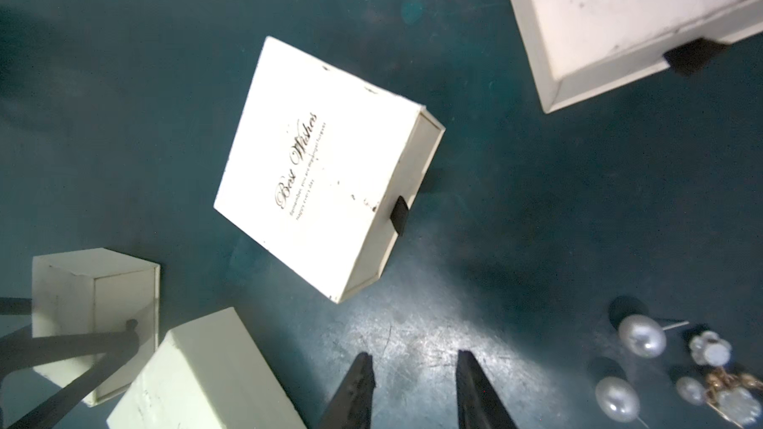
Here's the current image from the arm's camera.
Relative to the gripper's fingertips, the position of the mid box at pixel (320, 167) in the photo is higher.
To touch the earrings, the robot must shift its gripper 4.1 inches right, 0.5 inches down and 0.1 inches forward.
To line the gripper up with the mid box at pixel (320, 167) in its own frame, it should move 1.3 inches left and 2.0 inches up.
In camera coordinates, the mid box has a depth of 4.5 inches.
